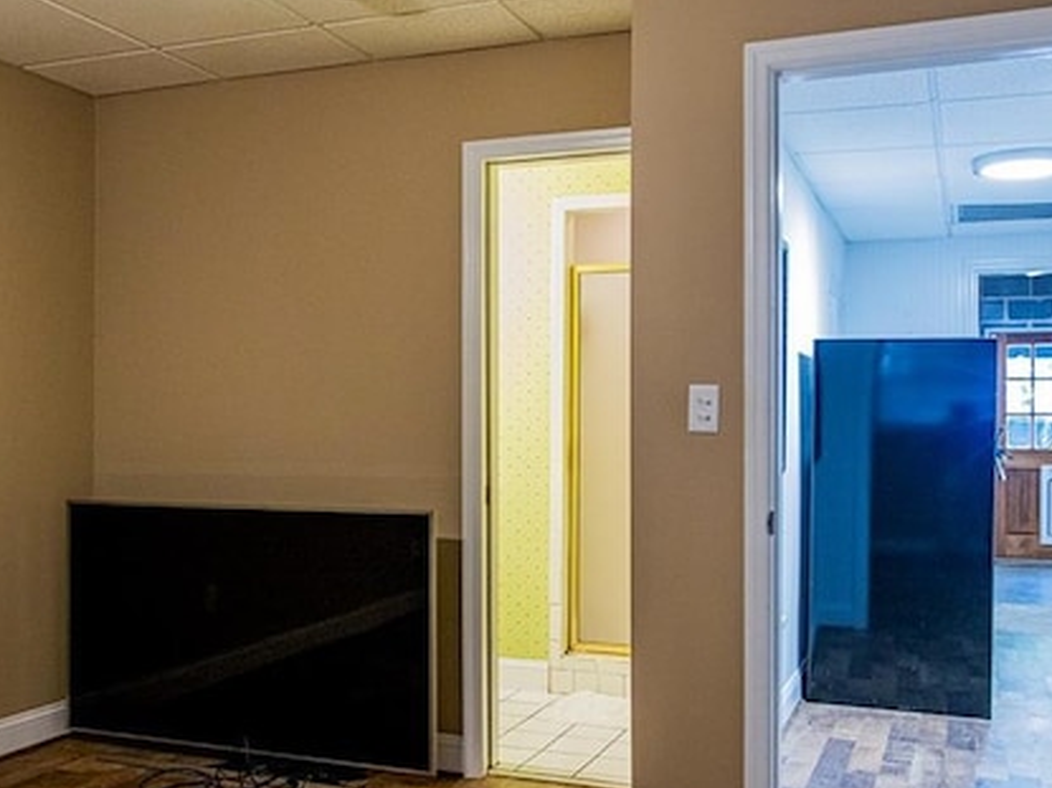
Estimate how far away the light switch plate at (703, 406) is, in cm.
290.0
